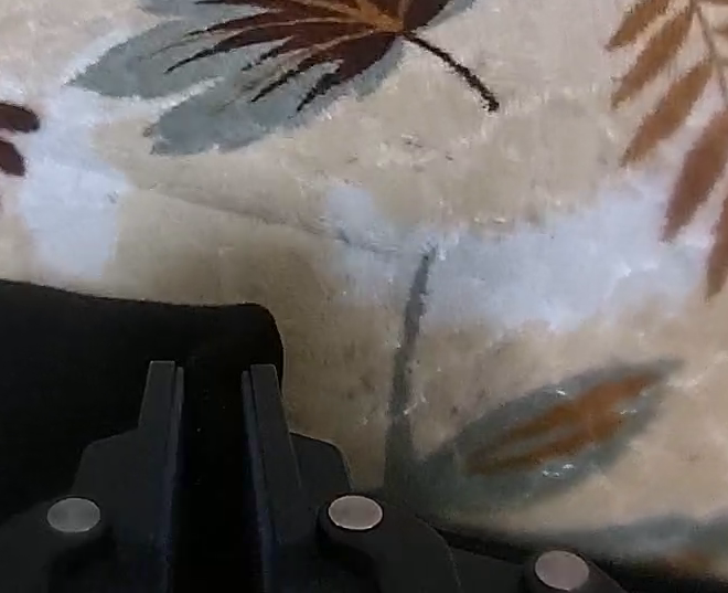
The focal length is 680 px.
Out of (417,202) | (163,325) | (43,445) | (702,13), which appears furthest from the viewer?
(702,13)

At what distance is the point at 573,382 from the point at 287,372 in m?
0.072

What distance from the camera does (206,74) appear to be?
0.215m

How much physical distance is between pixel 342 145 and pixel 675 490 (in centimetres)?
13.5

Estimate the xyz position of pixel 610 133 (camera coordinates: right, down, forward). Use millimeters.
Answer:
(77, -46, 195)

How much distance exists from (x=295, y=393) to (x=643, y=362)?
90 mm

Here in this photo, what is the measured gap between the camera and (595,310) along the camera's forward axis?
0.173 meters

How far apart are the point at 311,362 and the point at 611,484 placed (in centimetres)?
8.2

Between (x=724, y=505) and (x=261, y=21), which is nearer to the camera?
(x=724, y=505)

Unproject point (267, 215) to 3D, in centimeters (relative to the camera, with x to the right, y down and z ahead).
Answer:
(-2.7, -2.3, 19.0)

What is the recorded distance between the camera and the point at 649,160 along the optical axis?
0.624 ft

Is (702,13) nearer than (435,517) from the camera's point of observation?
No

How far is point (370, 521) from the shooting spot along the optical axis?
8.6cm

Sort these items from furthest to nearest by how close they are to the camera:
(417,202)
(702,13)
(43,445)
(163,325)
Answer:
(702,13) → (417,202) → (163,325) → (43,445)

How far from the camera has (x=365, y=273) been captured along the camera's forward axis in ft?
0.592

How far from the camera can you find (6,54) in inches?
8.98

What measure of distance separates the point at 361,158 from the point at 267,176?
28mm

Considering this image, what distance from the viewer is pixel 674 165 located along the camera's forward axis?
18.8cm

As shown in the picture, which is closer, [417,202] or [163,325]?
[163,325]

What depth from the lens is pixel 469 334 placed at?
17.2 centimetres

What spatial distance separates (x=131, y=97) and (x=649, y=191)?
0.555 feet

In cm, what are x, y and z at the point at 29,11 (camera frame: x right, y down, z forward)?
(-13.6, -11.8, 23.9)

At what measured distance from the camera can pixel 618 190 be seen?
0.186m
